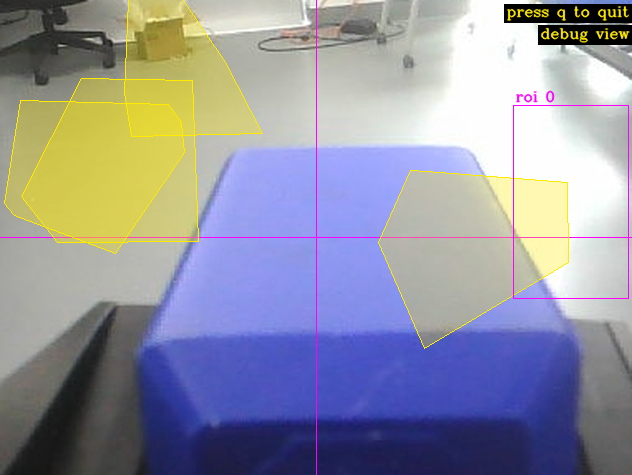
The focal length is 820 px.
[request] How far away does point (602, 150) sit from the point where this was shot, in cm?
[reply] 265.5 cm
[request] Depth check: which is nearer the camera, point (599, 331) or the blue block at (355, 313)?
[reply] The blue block at (355, 313)
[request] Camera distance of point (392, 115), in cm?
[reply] 307.4 cm
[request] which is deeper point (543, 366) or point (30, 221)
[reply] Point (30, 221)
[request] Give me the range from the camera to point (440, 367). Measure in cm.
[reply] 7.4 cm
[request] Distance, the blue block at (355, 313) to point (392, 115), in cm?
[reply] 304.3 cm
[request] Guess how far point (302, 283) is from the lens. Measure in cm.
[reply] 8.7 cm
